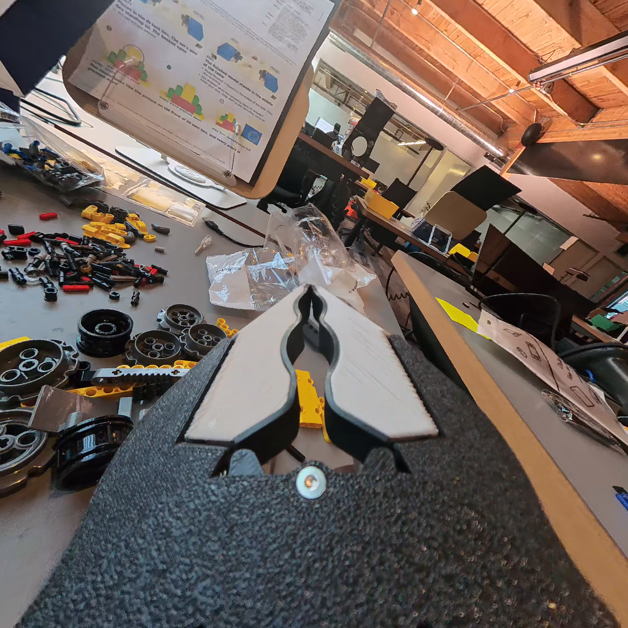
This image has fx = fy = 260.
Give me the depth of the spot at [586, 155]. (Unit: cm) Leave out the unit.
425.2

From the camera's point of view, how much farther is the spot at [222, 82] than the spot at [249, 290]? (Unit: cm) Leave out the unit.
14.0

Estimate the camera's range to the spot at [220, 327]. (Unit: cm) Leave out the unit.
25.1

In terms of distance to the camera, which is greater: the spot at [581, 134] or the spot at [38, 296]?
spot at [581, 134]

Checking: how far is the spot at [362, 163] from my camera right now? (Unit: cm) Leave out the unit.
184.7

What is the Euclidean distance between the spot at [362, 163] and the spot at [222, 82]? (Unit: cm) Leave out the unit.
163.0

